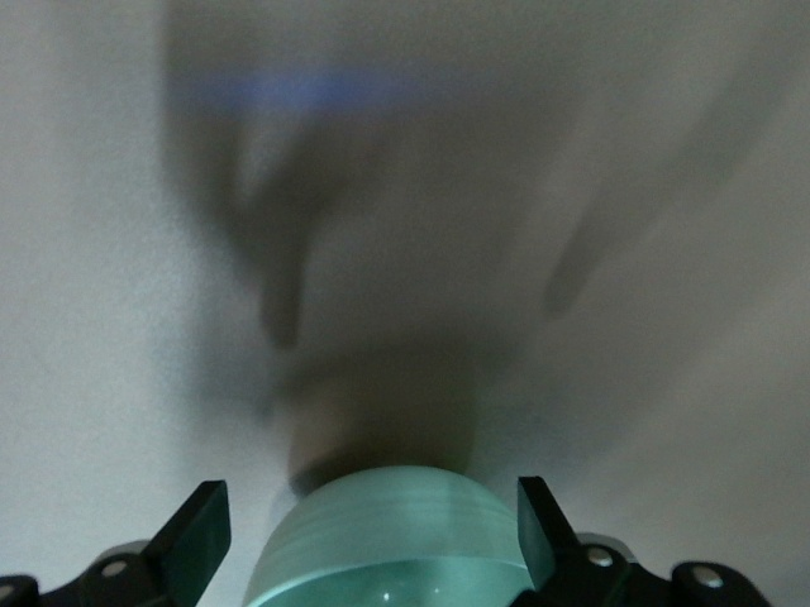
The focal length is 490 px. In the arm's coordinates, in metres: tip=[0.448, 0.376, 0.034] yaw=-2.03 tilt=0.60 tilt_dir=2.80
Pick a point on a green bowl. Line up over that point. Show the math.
Green bowl: at (380, 543)
Spot straight below the gripper: (372, 396)
Error right in the image: about 0.000 m
Error up in the image: about -0.011 m
Image right, in the arm's axes = (cos(yaw), sin(yaw)) = (cos(-2.03), sin(-2.03)) = (-0.443, -0.896)
Image up, in the arm's axes = (-sin(yaw), cos(yaw)) = (0.896, -0.443)
Move = error right * image right + error up * image up = 0.000 * (-0.443, -0.896) + (-0.011) * (0.896, -0.443) = (-0.010, 0.005) m
Goal = tip + move = (0.448, 0.376) + (-0.010, 0.005) = (0.438, 0.381) m
Length of the move = sqrt((-0.010)^2 + 0.005^2) = 0.011 m
Already lined up (within 0.02 m)? 0.011 < 0.02, so yes
